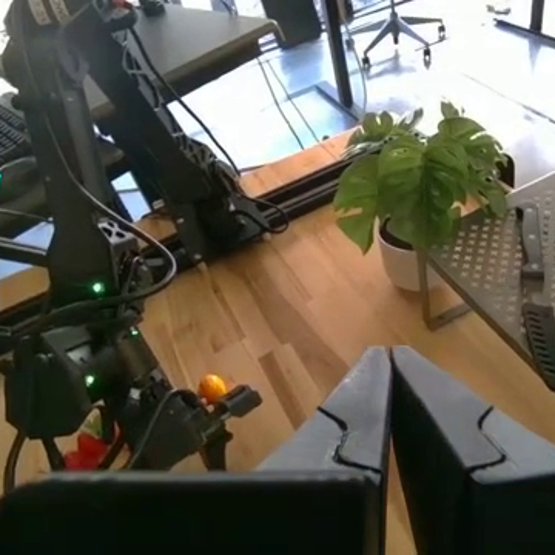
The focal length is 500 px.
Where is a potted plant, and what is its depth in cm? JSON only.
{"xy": [418, 176], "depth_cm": 47.5}
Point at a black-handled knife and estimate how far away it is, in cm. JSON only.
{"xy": [538, 309], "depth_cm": 41.0}
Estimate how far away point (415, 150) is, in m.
0.478
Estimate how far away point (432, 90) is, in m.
2.873
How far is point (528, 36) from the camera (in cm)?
315.5
